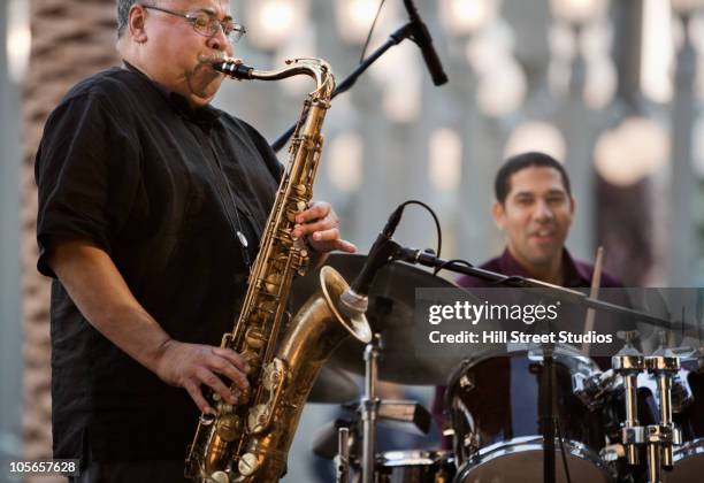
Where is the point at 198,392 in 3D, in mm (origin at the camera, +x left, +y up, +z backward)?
(459, -452, -7562)

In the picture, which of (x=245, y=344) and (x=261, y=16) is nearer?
(x=245, y=344)

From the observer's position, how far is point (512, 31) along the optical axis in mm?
34781

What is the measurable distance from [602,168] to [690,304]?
88.2 feet

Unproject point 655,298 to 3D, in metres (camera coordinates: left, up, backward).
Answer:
(-1.12, -0.21, -9.34)

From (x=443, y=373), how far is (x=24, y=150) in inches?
125

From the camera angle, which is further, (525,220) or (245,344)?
(525,220)

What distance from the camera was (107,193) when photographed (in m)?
7.73

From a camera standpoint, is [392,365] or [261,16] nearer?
[392,365]

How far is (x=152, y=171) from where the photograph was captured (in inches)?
314

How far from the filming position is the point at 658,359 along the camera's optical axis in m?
8.81

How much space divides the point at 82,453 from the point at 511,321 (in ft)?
7.17

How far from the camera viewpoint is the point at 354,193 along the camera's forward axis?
31953 mm

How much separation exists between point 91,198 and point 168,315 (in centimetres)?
61

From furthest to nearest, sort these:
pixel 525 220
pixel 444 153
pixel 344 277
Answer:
pixel 444 153
pixel 525 220
pixel 344 277

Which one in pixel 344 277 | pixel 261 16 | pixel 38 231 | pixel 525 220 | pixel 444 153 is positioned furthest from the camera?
pixel 444 153

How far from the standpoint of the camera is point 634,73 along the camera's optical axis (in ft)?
122

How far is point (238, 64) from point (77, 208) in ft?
3.58

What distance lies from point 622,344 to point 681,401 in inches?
12.6

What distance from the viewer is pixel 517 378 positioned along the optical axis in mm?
9359

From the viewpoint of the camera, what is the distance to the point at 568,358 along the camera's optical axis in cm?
933

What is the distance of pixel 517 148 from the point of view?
111ft

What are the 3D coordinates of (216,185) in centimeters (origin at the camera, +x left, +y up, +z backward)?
(45, 19, -839)
